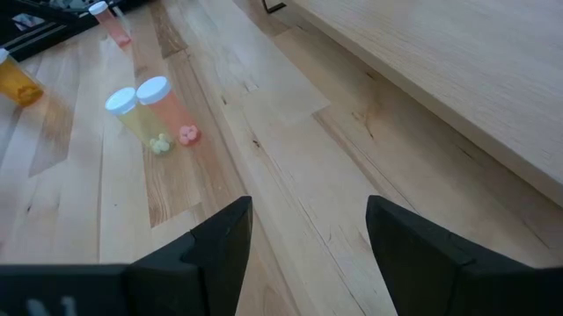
Prompt: For the yellowish bottle at (x=137, y=118) to stay on its side of the gripper but get farther away, must it move right or left in the camera's view?
Response: Left

Prompt: Seen from the camera, would moving leftward make the gripper's sideways miss of the yellowish bottle at (x=137, y=118) worse?
Response: No

Prompt: If the arm jogs its gripper a bit to the left in the camera image, does that move it away from or toward the pink bottle at (x=157, y=96)?
Response: Toward

